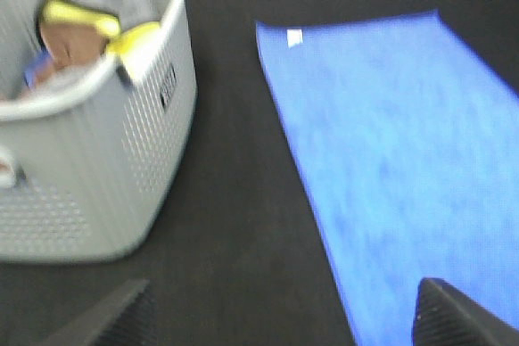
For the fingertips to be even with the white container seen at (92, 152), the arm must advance 24.0 cm.
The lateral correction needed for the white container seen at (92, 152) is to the left.
